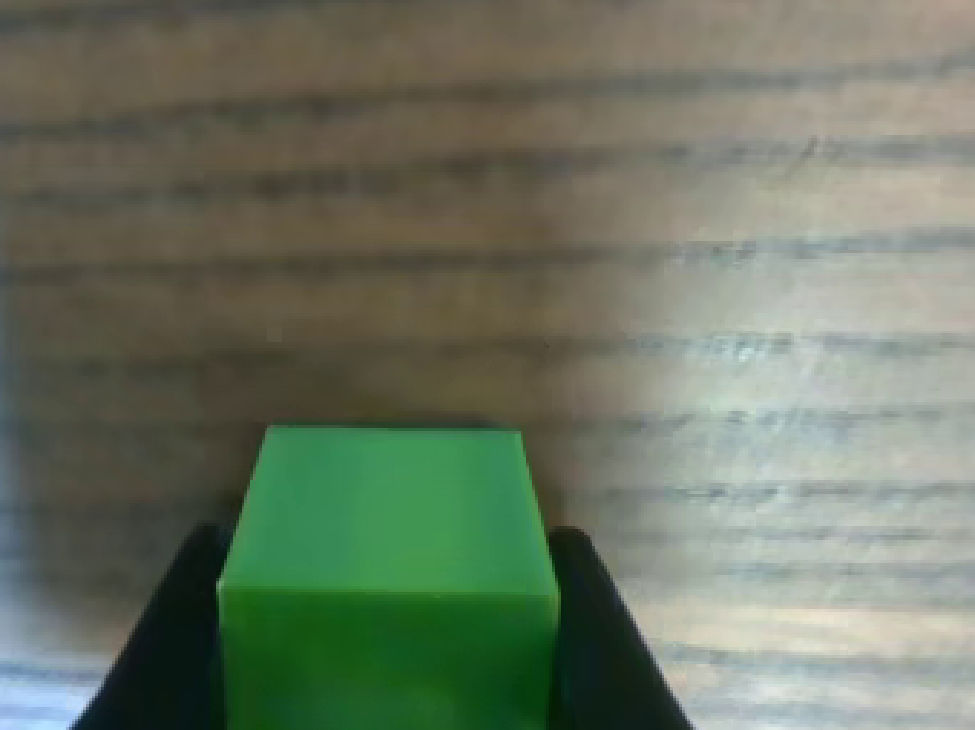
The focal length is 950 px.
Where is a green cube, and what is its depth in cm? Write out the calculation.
Pixel: (392, 599)
Endpoints: (222, 615), (556, 615)
Size in pixels = 556 - 222 = 334 px
Physical size: about 2.6 cm
Distance from the camera = focal length * physical size / size in pixels = 950 * 2.6 / 334 = 7.4 cm
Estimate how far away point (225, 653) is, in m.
0.074
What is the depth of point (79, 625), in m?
0.105
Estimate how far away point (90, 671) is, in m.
0.107
